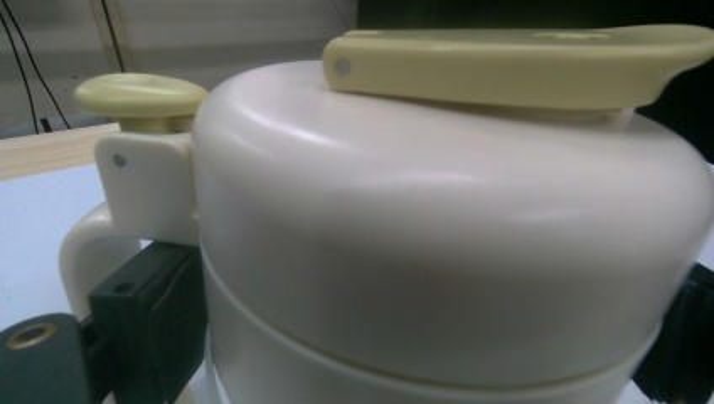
1. From the cream lid at x=438, y=253, how far is the surface at x=128, y=196? A rough figure will do. Use a full sentence.
The actual distance between the cream lid at x=438, y=253 and the surface at x=128, y=196 is close to 63 millimeters.
2. From the surface at x=492, y=345, how far is the surface at x=85, y=354? A rough figure will do. Use a full sentence.
The actual distance between the surface at x=492, y=345 and the surface at x=85, y=354 is close to 61 millimeters.
3. From the surface at x=410, y=81, how far is the surface at x=447, y=364? A rough figure will do. Use a full sentence.
The actual distance between the surface at x=410, y=81 and the surface at x=447, y=364 is close to 44 millimeters.
4. From the surface at x=273, y=128, how far is the surface at x=596, y=197? A rough figure will do. Use a full sentence.
The actual distance between the surface at x=273, y=128 and the surface at x=596, y=197 is close to 44 millimeters.
5. camera to the cream lid at x=438, y=253 distance pls
A rough figure will do. Use a full sentence.
Looking through the camera, the cream lid at x=438, y=253 is about 44 millimeters away.
